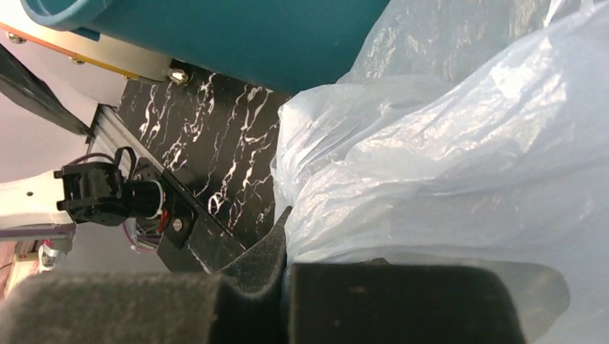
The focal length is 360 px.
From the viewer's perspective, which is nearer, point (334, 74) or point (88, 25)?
point (88, 25)

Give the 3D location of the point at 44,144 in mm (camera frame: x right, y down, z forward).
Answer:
(-533, -57, 749)

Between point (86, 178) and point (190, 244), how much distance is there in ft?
0.565

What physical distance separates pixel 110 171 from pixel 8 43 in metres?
0.339

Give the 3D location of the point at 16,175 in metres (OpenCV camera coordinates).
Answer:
(-0.582, 0.008, 0.739)

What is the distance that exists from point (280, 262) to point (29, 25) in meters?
0.501

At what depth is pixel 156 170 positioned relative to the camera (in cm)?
63.0

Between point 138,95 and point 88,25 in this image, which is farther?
point 138,95

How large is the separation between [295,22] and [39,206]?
0.426 metres

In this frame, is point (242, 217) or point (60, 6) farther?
point (242, 217)

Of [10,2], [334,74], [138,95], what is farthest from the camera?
[138,95]

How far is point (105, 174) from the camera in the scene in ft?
1.677

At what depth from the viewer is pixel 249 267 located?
0.271 feet

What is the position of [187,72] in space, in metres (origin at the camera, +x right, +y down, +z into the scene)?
(-0.197, -0.169, 0.611)

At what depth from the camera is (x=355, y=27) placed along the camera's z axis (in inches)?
12.44

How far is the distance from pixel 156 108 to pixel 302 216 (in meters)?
0.608

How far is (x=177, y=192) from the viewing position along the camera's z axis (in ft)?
1.934

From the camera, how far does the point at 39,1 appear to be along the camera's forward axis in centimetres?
25.8

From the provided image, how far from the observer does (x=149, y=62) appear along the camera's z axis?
0.530 metres

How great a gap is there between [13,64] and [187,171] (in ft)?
1.210

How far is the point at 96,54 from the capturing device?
46.2cm

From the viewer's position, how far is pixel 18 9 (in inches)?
16.62

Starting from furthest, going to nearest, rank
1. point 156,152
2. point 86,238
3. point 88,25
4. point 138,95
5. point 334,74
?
point 86,238 → point 138,95 → point 156,152 → point 334,74 → point 88,25
